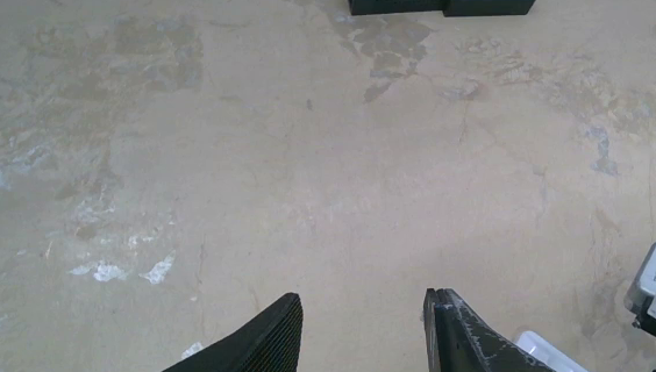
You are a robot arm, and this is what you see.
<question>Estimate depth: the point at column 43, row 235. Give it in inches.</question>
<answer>The camera is 15.9 inches from the point at column 43, row 235.</answer>
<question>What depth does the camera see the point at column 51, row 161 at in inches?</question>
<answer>Around 16.9 inches.</answer>
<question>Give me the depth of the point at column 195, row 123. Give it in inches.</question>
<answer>17.8 inches from the camera.</answer>
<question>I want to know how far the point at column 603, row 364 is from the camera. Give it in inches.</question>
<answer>Approximately 15.6 inches.</answer>
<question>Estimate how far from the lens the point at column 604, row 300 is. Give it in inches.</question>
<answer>Roughly 16.5 inches.</answer>
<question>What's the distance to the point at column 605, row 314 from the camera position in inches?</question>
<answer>Close to 16.3 inches.</answer>
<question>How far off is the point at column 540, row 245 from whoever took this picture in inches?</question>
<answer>It's about 17.1 inches away.</answer>
